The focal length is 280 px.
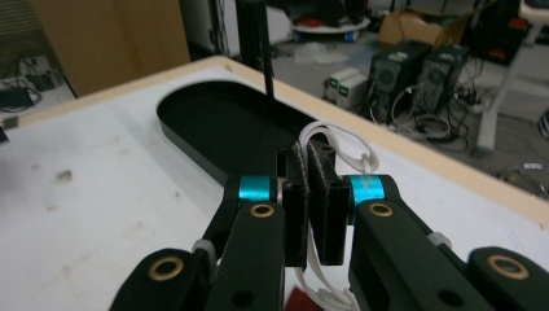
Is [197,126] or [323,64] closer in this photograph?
[197,126]

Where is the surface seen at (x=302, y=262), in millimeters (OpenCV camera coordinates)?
(9, 34, 88)

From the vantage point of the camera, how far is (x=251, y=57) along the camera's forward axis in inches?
54.91

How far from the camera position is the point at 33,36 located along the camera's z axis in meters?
1.974

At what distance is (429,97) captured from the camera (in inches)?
61.57

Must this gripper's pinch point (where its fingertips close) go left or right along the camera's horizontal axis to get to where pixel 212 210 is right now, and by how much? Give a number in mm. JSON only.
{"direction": "left", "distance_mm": 75}

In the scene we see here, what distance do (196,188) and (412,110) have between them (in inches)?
62.42

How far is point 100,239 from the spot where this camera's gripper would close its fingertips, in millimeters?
260

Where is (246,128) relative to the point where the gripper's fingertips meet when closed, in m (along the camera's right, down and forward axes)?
(-0.050, -0.046, 0.313)

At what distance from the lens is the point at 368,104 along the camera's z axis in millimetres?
1627

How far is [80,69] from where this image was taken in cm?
162.9

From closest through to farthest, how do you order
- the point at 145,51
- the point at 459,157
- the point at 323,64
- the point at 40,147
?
1. the point at 40,147
2. the point at 459,157
3. the point at 145,51
4. the point at 323,64

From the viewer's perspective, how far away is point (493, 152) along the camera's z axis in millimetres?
1394

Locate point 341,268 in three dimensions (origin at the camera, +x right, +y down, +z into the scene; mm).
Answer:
(60, 101, 249)

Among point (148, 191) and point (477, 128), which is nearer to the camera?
point (148, 191)

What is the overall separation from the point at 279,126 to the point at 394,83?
4.127 feet

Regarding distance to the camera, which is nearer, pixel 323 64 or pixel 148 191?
pixel 148 191

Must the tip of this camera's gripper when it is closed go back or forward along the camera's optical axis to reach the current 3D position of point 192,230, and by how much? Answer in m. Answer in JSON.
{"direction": "forward", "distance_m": 0.173}

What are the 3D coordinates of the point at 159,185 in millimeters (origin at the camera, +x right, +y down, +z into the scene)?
(-137, 37, 336)

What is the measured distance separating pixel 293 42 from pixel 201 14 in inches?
39.13

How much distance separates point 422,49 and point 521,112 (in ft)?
2.484

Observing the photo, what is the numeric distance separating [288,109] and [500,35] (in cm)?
261.8

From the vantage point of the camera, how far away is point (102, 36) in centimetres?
161.4

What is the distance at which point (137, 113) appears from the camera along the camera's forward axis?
0.473 m

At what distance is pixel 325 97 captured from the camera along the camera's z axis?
6.166ft

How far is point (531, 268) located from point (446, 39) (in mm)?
2663

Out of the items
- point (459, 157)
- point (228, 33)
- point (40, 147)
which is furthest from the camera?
point (228, 33)
